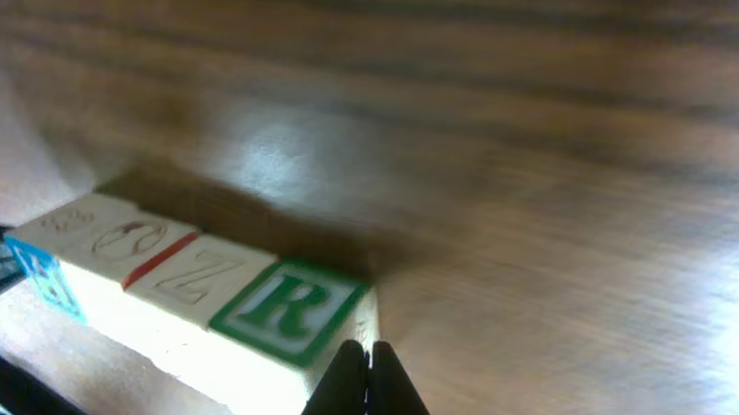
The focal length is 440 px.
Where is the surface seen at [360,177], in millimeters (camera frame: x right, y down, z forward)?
(-2, -6, 95)

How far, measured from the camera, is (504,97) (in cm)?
7.2

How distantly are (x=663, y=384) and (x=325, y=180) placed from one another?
0.079 m

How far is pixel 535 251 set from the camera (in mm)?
83

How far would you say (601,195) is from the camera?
0.072m

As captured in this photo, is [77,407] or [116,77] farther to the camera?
[77,407]

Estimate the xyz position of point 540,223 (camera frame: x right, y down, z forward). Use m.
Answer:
(0.031, 0.003, 0.080)

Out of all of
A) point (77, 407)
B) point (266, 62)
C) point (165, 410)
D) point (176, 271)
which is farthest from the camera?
point (77, 407)

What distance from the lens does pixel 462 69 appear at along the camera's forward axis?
73mm

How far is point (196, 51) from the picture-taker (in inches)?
3.92

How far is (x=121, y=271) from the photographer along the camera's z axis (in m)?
0.114

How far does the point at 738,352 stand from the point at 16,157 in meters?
0.239

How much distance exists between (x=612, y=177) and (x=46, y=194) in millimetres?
209

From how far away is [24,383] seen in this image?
0.417 metres

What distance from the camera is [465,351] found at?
10.5cm

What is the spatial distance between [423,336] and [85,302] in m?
0.097

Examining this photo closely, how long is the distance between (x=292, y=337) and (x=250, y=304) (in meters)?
0.015

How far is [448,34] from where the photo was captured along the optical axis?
7.1 centimetres

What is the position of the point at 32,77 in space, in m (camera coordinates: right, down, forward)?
(-0.111, -0.043, 0.141)

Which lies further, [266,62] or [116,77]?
[116,77]

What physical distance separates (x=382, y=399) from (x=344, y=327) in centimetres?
3.3

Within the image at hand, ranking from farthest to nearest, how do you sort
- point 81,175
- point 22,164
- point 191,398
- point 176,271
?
point 191,398, point 22,164, point 81,175, point 176,271

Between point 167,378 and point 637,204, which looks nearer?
point 637,204
